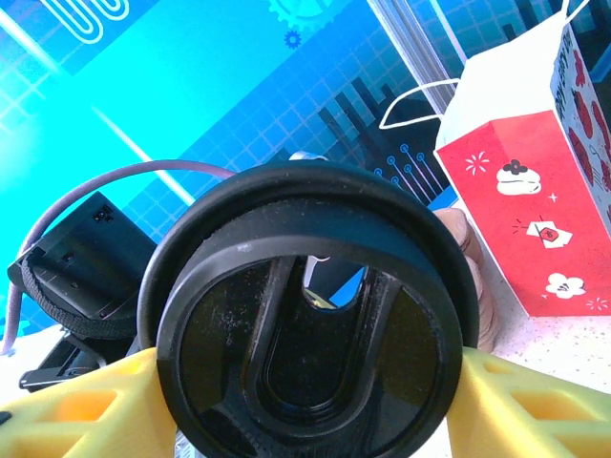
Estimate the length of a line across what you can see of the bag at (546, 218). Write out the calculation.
Actual size ≈ 32.4 cm
Edge pixels: (492, 48), (577, 315)
Size in pixels = sqrt((577 - 492)^2 + (315 - 48)^2) = 280 px
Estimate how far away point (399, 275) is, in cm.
7.2
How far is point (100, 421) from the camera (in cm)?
6.1
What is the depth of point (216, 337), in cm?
8.0
